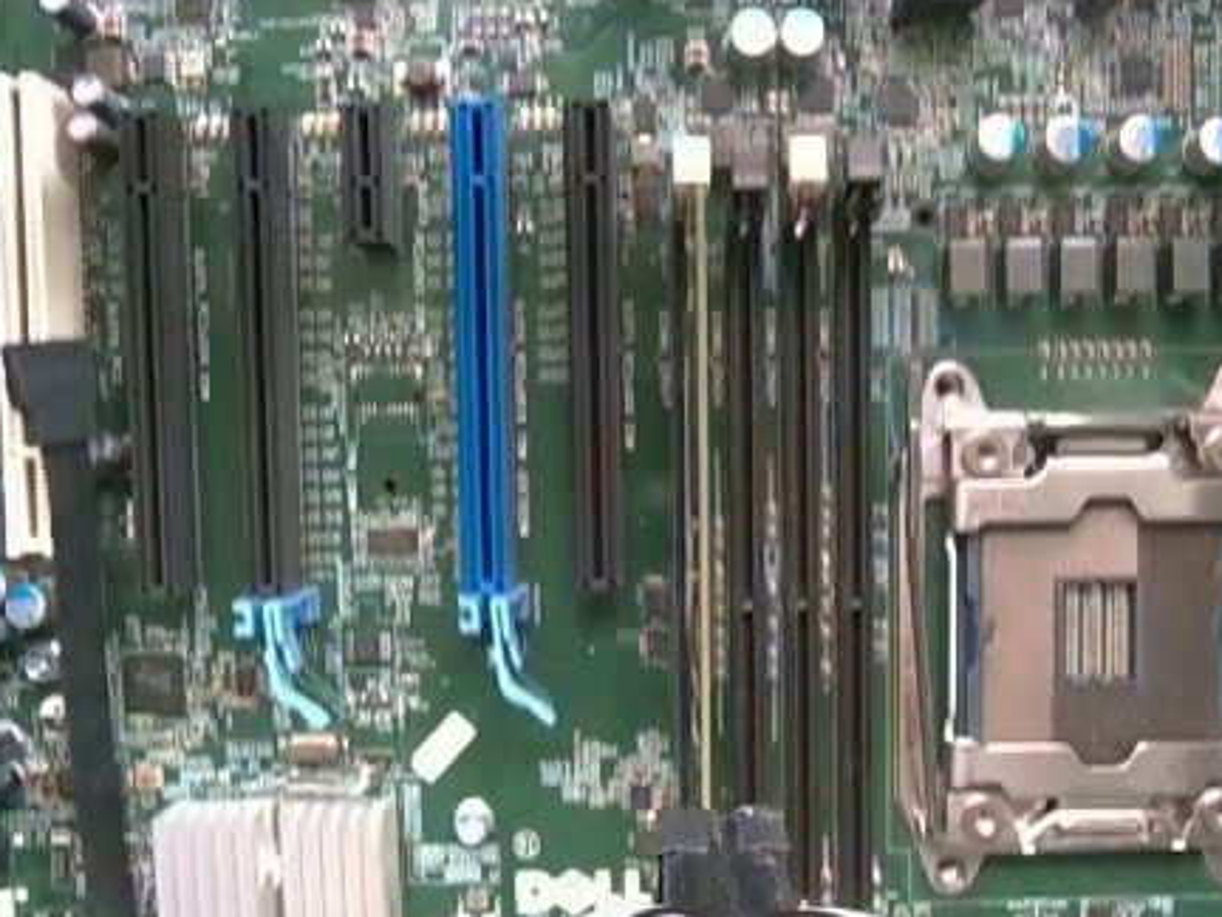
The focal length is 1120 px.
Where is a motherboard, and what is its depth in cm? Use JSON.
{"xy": [722, 341], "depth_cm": 21.2}
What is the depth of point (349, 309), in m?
0.213
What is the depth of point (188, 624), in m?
0.216
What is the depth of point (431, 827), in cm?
21.8
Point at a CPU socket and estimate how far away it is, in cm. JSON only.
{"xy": [1093, 581], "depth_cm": 21.3}
